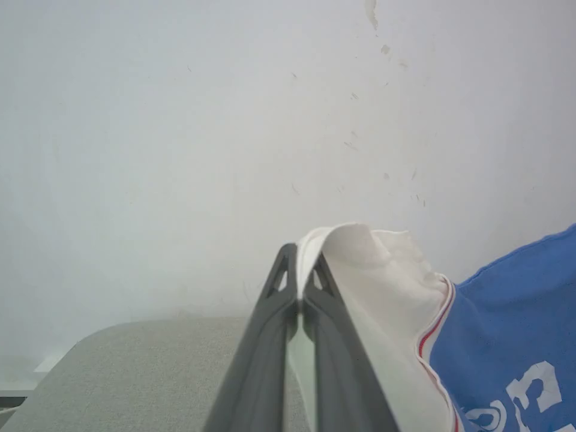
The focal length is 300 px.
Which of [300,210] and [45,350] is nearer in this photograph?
[300,210]

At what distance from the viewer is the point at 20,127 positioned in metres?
0.57

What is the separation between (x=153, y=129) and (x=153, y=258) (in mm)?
278

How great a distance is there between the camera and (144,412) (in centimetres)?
38.5

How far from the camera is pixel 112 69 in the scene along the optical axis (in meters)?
0.54

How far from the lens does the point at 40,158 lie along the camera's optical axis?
0.59 metres

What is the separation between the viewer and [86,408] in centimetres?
39.9

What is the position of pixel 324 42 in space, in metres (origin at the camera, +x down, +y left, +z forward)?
(-0.326, -0.067, 0.538)

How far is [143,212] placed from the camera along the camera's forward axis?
63.3 centimetres

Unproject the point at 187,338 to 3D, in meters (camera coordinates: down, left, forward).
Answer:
(0.211, 0.172, 0.524)

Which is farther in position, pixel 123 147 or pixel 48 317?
pixel 48 317

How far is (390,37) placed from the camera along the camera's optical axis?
53.7 centimetres

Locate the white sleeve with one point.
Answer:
[371, 263]

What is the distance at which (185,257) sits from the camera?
2.208ft

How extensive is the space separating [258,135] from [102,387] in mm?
476

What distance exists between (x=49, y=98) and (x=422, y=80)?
0.71 m

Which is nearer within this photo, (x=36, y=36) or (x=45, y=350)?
(x=36, y=36)

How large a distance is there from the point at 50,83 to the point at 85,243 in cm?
32.0
